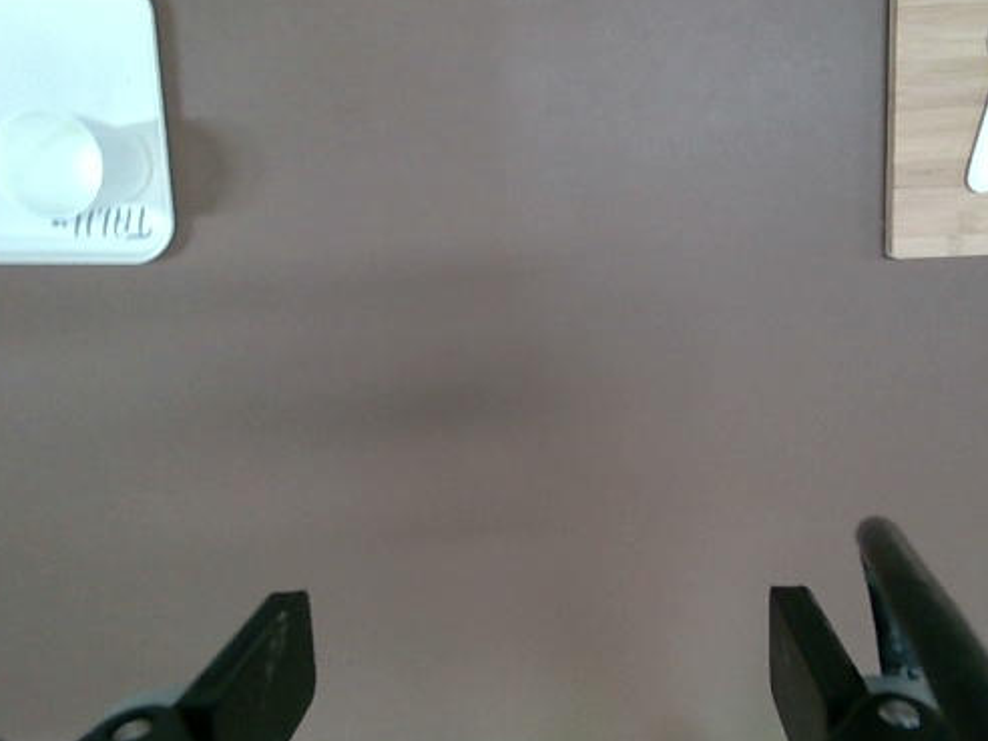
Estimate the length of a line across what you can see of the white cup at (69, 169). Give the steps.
Actual span ≈ 7.2 cm
Edges: (69, 115), (69, 213)
Span in pixels = 213 - 115 = 98 px
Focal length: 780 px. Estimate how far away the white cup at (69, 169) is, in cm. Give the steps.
Depth = focal length × actual span / span in pixels = 780 × 7.2 / 98 = 57.3 cm
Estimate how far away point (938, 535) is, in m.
0.663
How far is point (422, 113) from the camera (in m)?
0.599
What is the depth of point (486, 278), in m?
0.624
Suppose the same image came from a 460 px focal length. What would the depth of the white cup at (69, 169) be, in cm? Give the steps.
Depth = focal length × actual span / span in pixels = 460 × 7.2 / 98 = 33.8 cm
